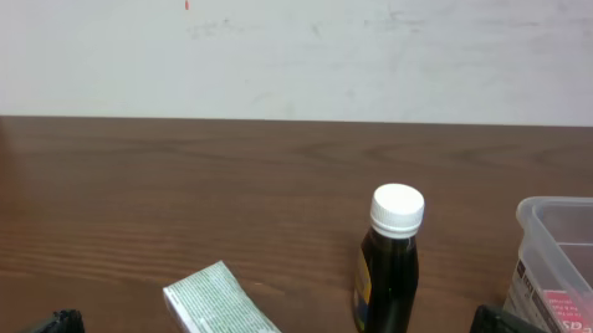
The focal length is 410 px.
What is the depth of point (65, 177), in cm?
49.2
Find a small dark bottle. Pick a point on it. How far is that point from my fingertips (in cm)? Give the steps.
Where the fingertips would meet: at (264, 327), depth ≈ 9.5 cm
Small dark bottle: at (387, 266), depth ≈ 24.2 cm
Ahead = object depth - fingertip depth = 24.2 - 9.5 = 14.7 cm
Right of the fingertips ≈ 7.2 cm
Down from the fingertips ≈ 1.5 cm
Distance = sqrt(ahead^2 + right^2 + down^2) = sqrt(14.7^2 + 7.2^2 + 1.5^2) = 16.4 cm
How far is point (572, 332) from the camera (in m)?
0.195
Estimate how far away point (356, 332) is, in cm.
28.7
